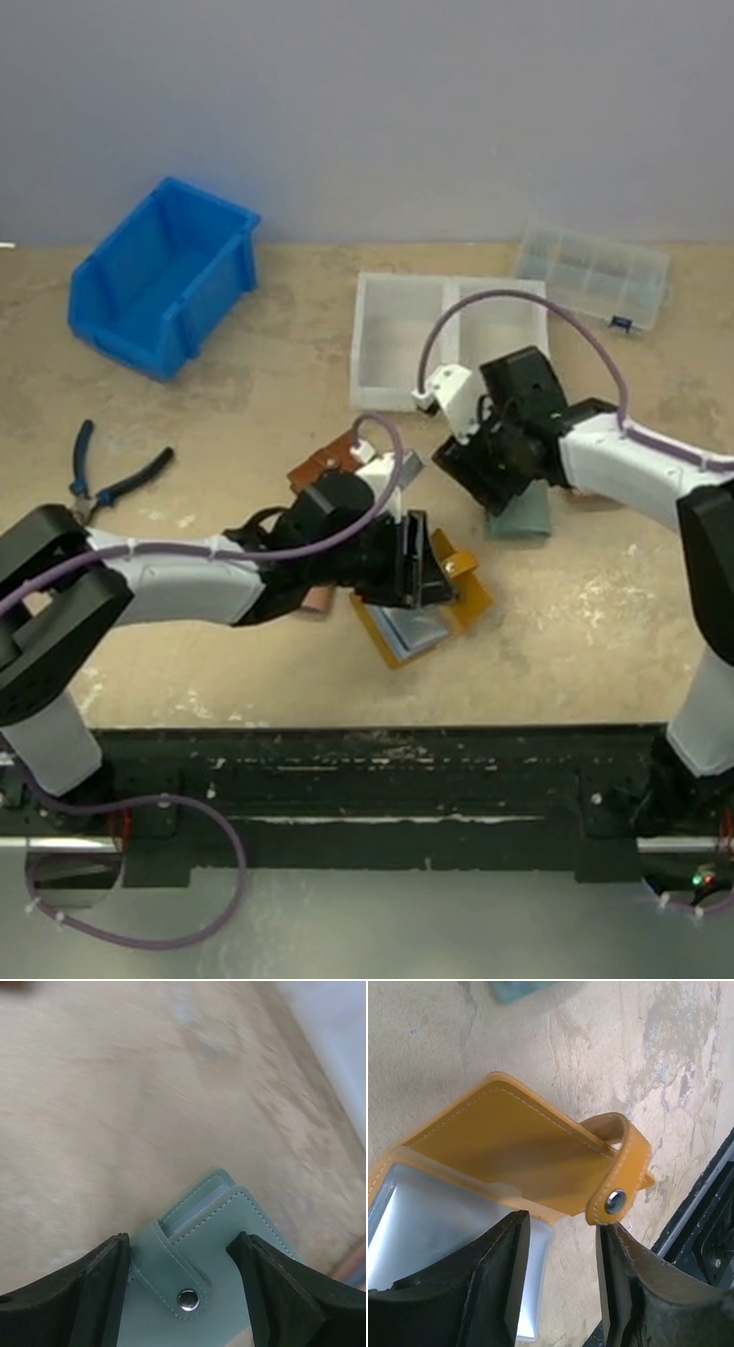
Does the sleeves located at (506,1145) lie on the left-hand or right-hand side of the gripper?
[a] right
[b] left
[b]
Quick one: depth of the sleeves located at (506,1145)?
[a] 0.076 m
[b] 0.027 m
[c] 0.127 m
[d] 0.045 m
[c]
